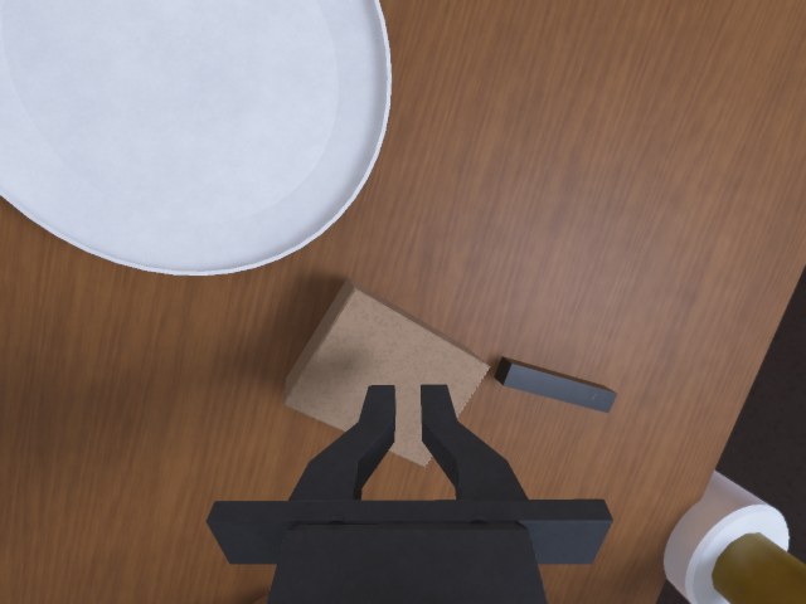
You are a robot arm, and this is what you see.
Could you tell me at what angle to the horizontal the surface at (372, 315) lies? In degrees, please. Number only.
0
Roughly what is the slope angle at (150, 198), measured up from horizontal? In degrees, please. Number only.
0
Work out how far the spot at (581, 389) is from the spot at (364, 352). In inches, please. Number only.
5
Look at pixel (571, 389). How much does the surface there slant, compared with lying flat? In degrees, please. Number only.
1
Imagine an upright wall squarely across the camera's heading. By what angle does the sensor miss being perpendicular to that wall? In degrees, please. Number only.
19
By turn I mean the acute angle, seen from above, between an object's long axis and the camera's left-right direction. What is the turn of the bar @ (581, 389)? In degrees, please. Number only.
20
